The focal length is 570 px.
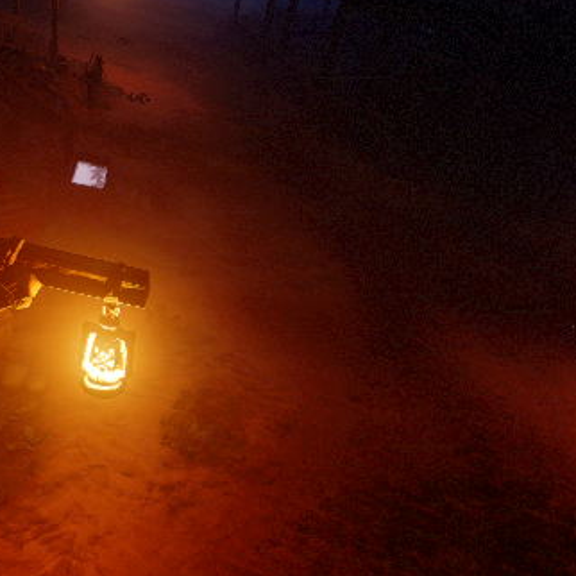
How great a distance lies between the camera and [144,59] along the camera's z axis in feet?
65.3

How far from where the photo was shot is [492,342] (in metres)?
9.61

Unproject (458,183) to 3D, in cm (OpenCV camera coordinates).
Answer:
(485, -289, 1678)

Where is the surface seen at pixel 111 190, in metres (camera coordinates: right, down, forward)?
(-3.22, -1.72, 10.54)

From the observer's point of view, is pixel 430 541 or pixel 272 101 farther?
pixel 272 101

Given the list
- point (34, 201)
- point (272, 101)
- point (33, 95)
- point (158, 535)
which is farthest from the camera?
point (272, 101)

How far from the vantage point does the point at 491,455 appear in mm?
7095

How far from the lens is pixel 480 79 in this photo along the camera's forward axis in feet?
58.9

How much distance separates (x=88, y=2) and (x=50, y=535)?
2695 cm

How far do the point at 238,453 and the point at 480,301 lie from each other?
6.56m

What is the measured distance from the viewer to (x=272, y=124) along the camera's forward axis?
17.4 metres

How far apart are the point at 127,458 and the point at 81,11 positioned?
77.1ft

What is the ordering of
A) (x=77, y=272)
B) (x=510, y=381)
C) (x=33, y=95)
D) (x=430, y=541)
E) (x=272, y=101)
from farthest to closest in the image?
(x=272, y=101), (x=33, y=95), (x=510, y=381), (x=430, y=541), (x=77, y=272)

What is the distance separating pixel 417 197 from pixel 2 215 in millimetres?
10816

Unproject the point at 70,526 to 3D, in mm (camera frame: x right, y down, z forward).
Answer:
(-1879, 2074, 4729)

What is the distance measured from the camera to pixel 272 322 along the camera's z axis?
835 cm

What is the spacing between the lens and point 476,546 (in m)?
5.77

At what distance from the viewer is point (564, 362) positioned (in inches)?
382

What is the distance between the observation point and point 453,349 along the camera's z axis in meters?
9.06

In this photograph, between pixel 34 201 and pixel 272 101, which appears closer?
pixel 34 201

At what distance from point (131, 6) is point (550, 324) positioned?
1019 inches

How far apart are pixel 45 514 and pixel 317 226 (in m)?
8.19
